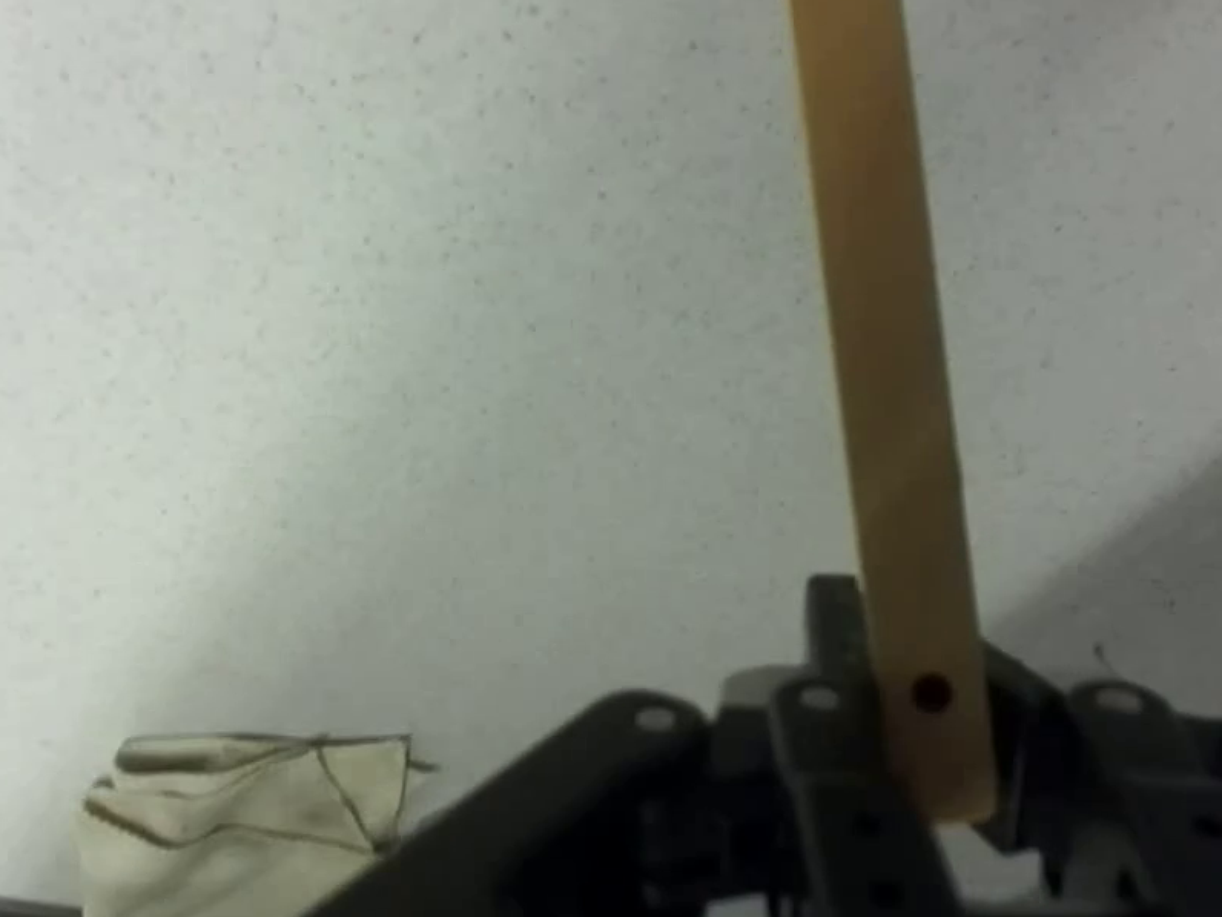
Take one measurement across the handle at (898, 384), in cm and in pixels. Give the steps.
True size ≈ 1.2 cm
Edge pixels: (837, 393), (949, 378)
Size in the image = √((949 − 837)² + (393 − 378)²) = 113 px
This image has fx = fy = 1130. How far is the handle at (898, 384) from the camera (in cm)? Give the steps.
Depth = focal length × true size / size in the image = 1130 × 1.2 / 113 = 12.0 cm
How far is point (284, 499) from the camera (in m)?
0.431
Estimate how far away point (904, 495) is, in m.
0.122
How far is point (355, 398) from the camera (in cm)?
40.0
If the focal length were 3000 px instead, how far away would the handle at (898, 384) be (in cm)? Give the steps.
Depth = focal length × true size / size in the image = 3000 × 1.2 / 113 = 31.9 cm
